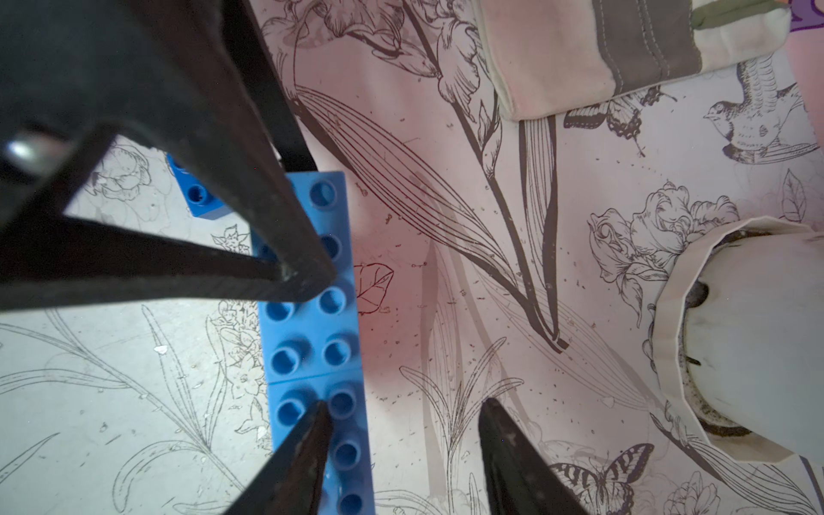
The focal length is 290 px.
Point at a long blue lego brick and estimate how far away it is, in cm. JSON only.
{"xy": [310, 340], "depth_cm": 9.4}
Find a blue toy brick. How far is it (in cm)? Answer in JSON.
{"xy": [207, 208], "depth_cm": 14.3}
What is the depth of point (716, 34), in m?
0.21
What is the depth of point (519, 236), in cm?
19.3
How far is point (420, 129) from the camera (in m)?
0.18
